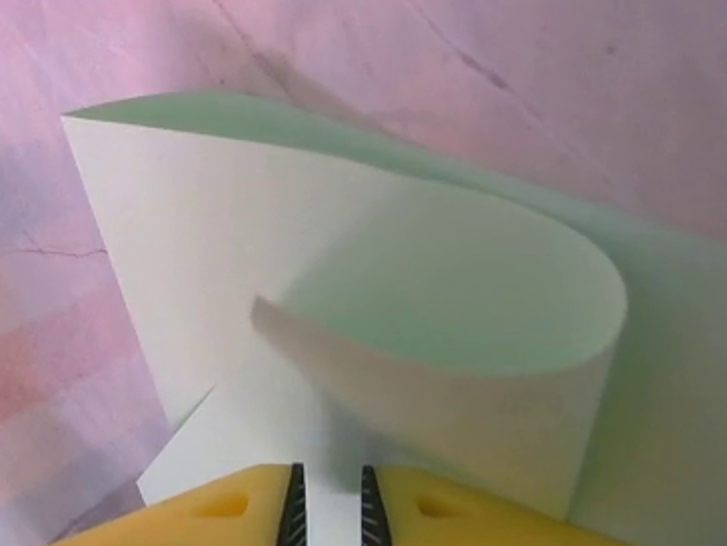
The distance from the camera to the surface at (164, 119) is 3.4in.
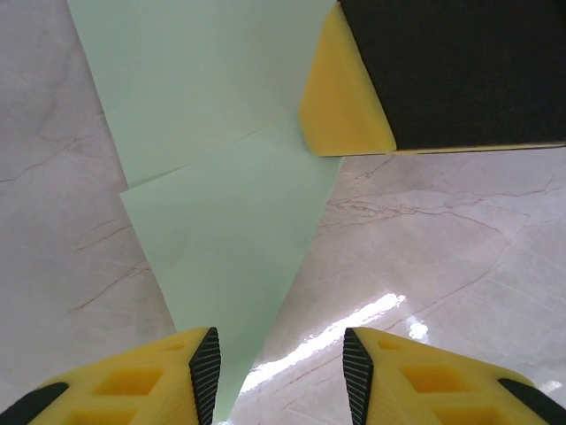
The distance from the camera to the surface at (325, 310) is 5.5in.
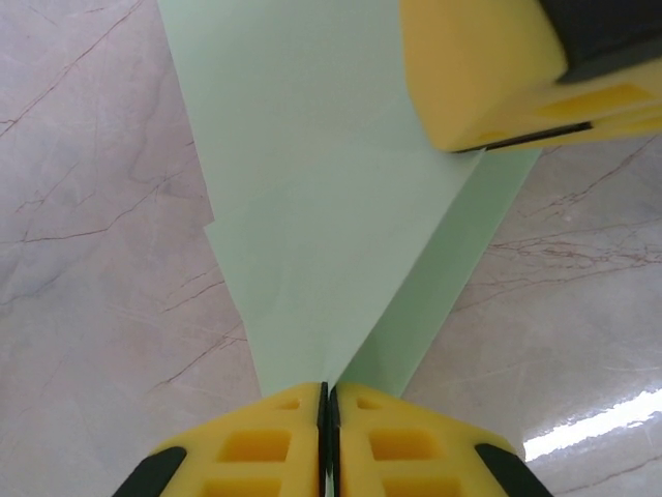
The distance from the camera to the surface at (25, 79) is 5.2in.
